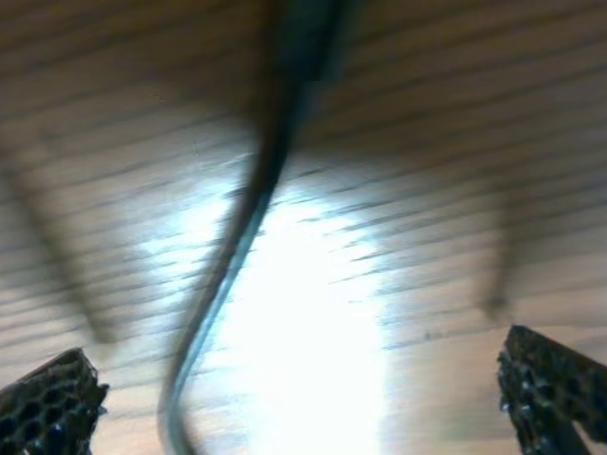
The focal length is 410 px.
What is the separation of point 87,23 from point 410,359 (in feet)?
0.35

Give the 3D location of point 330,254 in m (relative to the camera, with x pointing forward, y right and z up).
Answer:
(0.094, 0.006, -0.006)

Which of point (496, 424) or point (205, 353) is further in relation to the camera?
point (496, 424)

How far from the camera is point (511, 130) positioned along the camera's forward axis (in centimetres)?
8.2

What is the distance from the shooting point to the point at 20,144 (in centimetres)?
7.3

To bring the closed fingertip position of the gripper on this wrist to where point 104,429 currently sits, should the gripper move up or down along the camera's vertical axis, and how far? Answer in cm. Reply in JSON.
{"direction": "down", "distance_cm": 2.7}

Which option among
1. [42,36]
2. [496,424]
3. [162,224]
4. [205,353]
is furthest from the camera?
[496,424]

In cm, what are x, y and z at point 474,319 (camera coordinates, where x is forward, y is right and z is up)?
(10.9, 4.4, -2.4)

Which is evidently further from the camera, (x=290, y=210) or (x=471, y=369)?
(x=471, y=369)

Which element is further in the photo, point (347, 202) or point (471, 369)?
point (471, 369)

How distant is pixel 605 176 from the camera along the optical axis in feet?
0.29

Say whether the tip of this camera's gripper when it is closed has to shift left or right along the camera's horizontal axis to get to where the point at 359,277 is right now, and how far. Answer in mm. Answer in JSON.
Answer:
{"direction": "right", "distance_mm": 18}

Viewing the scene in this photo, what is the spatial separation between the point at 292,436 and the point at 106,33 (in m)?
0.12

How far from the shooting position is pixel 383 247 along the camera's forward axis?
0.308 feet

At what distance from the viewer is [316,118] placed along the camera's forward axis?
77 mm

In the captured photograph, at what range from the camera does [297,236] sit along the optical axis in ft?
0.30

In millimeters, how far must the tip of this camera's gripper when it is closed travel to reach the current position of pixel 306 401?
32

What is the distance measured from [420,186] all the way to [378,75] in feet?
0.08

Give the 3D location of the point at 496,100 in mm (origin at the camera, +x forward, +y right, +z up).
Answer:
(78, 36, 24)

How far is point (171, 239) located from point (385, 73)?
0.05 metres

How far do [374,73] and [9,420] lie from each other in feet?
0.28

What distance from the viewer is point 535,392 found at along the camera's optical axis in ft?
0.28

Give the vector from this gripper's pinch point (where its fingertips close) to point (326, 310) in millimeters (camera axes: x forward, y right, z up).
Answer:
(8, 11, 14)

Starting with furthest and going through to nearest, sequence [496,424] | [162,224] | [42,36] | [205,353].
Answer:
[496,424]
[205,353]
[162,224]
[42,36]

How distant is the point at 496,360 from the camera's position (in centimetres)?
11.9

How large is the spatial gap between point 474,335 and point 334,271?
0.05m

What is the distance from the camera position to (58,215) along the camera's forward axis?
8.2 cm
